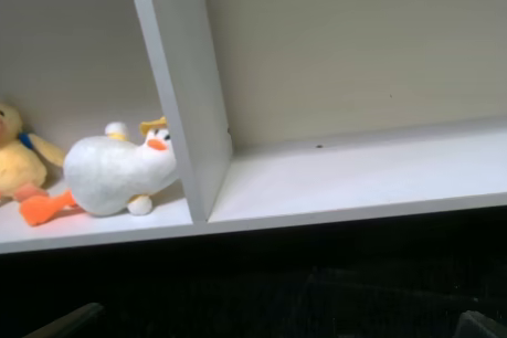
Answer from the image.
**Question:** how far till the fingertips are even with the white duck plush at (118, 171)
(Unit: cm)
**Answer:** Still 22.6 centimetres.

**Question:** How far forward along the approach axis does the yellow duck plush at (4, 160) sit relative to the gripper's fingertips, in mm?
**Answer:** Roughly 291 millimetres ahead of the tips.

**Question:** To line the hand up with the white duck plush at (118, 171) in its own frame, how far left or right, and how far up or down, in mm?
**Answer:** To center the white duck plush at (118, 171) on the tool axis, the gripper moves 153 millimetres to the left and 57 millimetres down.

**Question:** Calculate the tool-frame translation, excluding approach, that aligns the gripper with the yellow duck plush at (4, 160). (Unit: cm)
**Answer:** Shift 31.1 centimetres to the left and 7.3 centimetres down.

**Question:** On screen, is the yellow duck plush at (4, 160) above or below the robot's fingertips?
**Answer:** The yellow duck plush at (4, 160) appears above the robot's fingertips in the picture.

